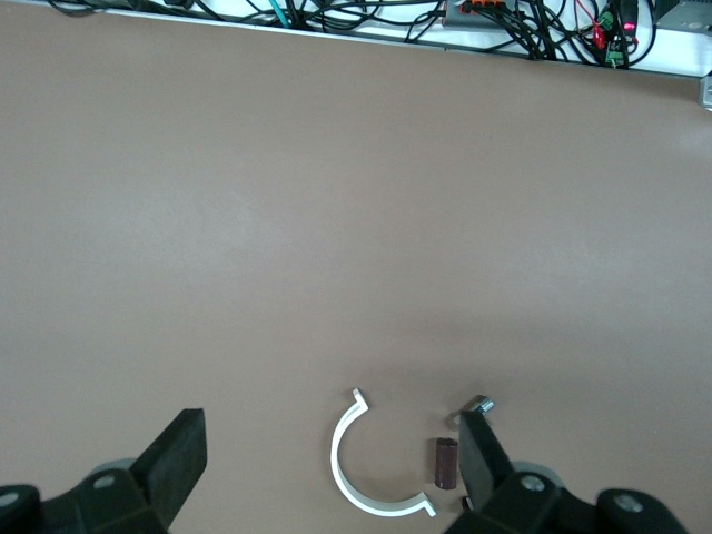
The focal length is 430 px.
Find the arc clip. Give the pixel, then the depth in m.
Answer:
(338,475), 0.580 m

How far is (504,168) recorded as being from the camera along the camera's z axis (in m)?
0.611

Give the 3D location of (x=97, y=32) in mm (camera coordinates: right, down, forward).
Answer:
(-362, -330, 590)

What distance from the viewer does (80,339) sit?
0.588 m

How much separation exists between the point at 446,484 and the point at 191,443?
0.527m

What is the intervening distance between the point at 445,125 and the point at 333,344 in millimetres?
347

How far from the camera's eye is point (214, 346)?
0.595 m

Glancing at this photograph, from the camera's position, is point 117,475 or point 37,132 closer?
point 117,475

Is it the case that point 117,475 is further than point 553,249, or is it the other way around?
point 553,249

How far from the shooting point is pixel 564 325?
2.014 ft

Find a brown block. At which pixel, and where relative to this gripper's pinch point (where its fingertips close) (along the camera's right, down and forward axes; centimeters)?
(446,464), offset (12.8, 19.8, 41.6)

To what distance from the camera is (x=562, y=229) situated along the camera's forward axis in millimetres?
614

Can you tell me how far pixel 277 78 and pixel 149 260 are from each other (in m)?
0.309

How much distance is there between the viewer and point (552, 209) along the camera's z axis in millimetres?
614

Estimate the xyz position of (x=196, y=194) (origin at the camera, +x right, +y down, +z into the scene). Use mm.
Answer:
(-226, -107, 595)

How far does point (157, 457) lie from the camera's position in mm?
118

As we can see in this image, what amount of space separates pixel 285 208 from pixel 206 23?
281 mm

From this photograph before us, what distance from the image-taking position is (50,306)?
0.586 meters
